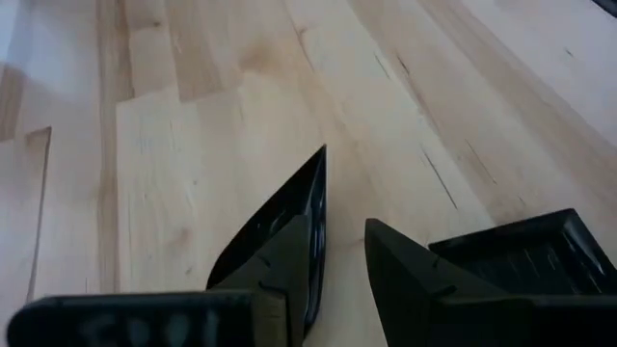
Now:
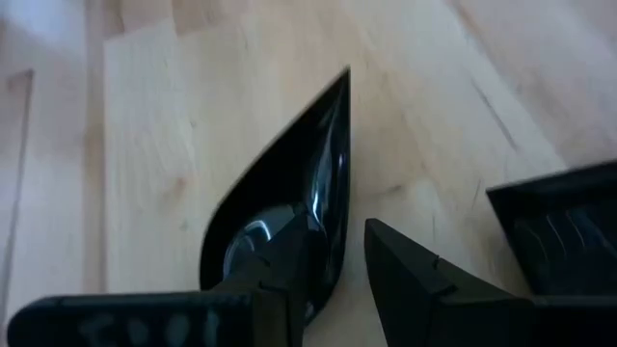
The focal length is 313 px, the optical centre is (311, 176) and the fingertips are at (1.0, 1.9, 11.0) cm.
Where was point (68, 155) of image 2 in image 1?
[84, 207]
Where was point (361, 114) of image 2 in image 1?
[335, 175]
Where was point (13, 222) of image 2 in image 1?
[33, 268]
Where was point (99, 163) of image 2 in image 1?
[113, 215]
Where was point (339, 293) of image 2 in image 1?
[317, 329]
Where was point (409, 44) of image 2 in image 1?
[374, 118]
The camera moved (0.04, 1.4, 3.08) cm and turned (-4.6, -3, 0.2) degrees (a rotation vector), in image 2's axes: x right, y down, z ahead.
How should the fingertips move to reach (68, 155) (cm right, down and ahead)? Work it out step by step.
Match in image 1: (84, 207)
Lens distortion: small
With the camera's turn undone = (84, 207) rotated by (4.6, 3, -0.2) degrees = (109, 182)
Shift in x = 109 - 68 = 41 px
Pixels from centre = 109 - 311 = -202 px
Depth = (focal length * move right - pixels from centre * move ahead) / shift = (313 * 0.04 - (-202) * 3.08) / 41 = (12.52 - (-622.16)) / 41 = 634.68 / 41 = 15.5 cm
Right of the camera ~ -12.2 cm
Down from the camera ~ -1.0 cm
From the fingertips = (right, down, depth) - fingertips = (-12.2, -1.0, 15.5) - (1.0, 1.9, 11.0) = (-13.2, -2.9, 4.5) cm
Between the fingers? no
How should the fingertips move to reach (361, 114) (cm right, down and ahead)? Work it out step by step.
Match in image 1: (335, 175)
Lens distortion: small
With the camera's turn undone = (335, 175) rotated by (4.6, 3, -0.2) degrees = (352, 150)
Shift in y = 150 - 114 = 36 px
Pixels from centre = 150 - 176 = -26 px
Depth = (focal length * move down - pixels from centre * move ahead) / shift = (313 * 1.4 - (-26) * 3.08) / 36 = (438.2 - (-80.08)) / 36 = 518.28 / 36 = 14.4 cm
Right of the camera = (x - centre x) * depth / focal length = (361 - 311) * 14.4 / 313 = 2.3 cm
Down from the camera = (y - centre y) * depth / focal length = (114 - 176) * 14.4 / 313 = -2.9 cm
From the fingertips = (right, down, depth) - fingertips = (2.3, -2.9, 14.4) - (1.0, 1.9, 11.0) = (1.3, -4.8, 3.4) cm
Between the fingers? no
